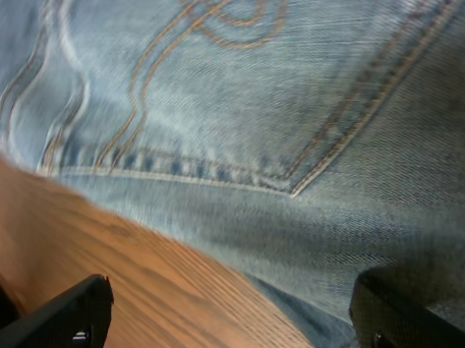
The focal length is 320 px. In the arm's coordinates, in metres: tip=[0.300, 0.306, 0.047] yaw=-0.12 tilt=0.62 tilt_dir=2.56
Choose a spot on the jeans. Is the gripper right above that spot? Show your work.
Jeans: at (311, 134)
Where the gripper would land: (300, 236)
Error right in the picture: about 0.003 m
Error up in the picture: about 0.045 m
Picture right, in the arm's axes = (cos(yaw), sin(yaw)) = (cos(-0.12), sin(-0.12)) = (0.993, -0.120)
Picture up, in the arm's axes = (-sin(yaw), cos(yaw)) = (0.120, 0.993)
Move = error right * picture right + error up * picture up = 0.003 * (0.993, -0.120) + 0.045 * (0.120, 0.993) = (0.008, 0.044) m
Target = tip + move = (0.300, 0.306) + (0.008, 0.044) = (0.308, 0.350) m
Length of the move = sqrt(0.008^2 + 0.044^2) = 0.045 m
Lined up (within 0.02 m)? 0.045 >= 0.02, so no
